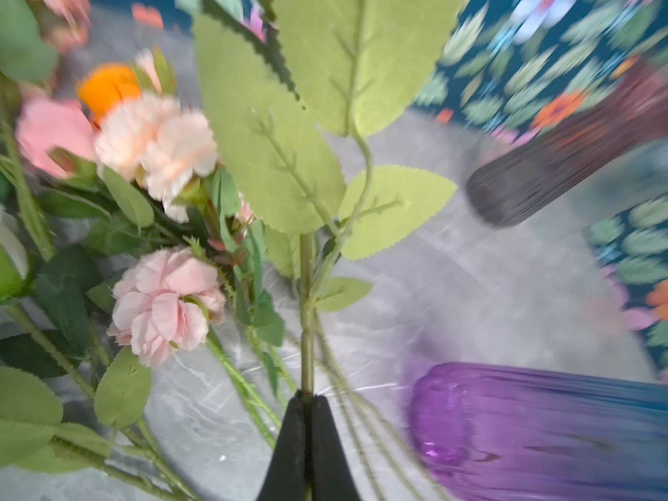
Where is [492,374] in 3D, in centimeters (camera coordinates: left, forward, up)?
(-13.2, 24.7, -9.8)

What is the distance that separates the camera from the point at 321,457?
0.214 feet

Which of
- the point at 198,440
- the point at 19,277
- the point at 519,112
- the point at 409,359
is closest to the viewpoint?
the point at 19,277

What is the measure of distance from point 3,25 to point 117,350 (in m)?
0.222

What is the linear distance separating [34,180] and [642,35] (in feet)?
2.749

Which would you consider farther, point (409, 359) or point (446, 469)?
point (409, 359)

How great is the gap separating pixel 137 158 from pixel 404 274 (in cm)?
28.7

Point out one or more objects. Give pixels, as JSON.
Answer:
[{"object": "single green stem", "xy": [307, 320]}]

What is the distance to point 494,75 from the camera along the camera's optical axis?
0.515 meters

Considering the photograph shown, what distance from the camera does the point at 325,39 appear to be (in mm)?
71

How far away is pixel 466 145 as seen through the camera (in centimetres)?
54.7

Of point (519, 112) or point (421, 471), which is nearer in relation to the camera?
point (421, 471)

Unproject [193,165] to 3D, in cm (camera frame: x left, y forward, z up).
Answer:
(9.2, 17.5, 5.2)

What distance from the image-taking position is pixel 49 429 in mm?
144

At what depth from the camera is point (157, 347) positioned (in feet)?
0.546

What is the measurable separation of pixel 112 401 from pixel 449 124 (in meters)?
0.607

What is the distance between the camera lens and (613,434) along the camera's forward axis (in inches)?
7.47

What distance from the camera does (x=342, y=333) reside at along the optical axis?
277 millimetres
